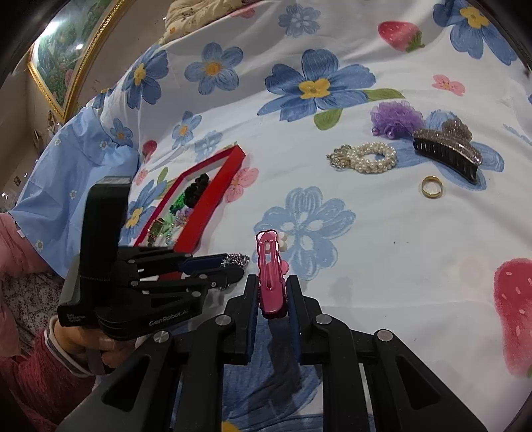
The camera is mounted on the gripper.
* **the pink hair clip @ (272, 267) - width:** 1.7 centimeters
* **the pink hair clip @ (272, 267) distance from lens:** 12.7 centimeters
